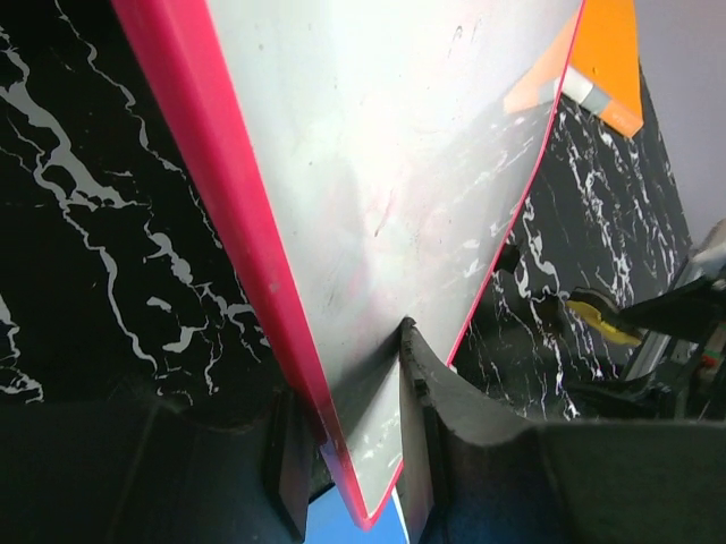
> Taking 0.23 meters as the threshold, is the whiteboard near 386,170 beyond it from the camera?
No
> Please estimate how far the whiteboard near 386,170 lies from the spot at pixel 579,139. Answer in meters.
Close to 0.457 meters.
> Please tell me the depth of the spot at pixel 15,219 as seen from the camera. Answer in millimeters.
The camera is 179 millimeters from the spot at pixel 15,219.
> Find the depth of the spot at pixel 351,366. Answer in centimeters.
The camera is 11.1 centimeters from the spot at pixel 351,366.
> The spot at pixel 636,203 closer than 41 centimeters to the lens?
No
